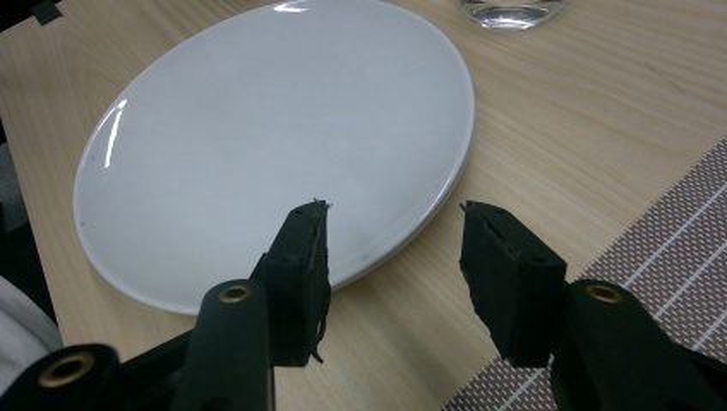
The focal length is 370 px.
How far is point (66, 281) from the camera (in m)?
0.184
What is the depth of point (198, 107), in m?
0.225
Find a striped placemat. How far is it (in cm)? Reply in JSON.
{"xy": [664, 261], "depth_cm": 13.8}
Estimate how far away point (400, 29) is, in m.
0.210
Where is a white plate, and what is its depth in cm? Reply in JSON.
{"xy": [306, 105], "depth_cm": 21.3}
